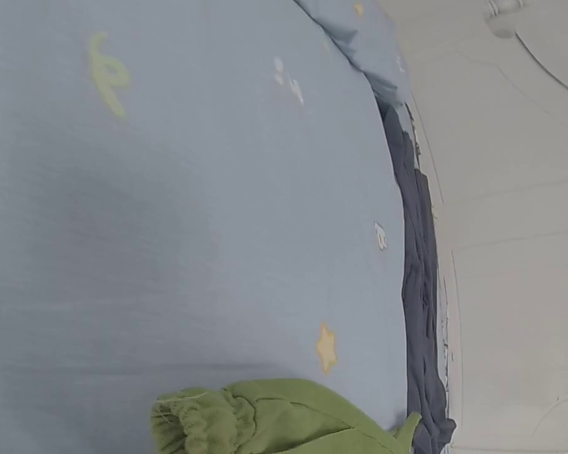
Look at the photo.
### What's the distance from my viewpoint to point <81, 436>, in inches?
It's about 3.1 in away.

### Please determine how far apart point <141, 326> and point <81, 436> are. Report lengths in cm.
Roughly 4.9 cm in a straight line.

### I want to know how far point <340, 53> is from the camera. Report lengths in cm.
I'd say 56.3 cm.

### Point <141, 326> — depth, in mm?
Estimated at 115 mm.

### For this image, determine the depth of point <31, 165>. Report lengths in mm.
95 mm.

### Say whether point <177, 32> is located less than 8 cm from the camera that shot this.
nope

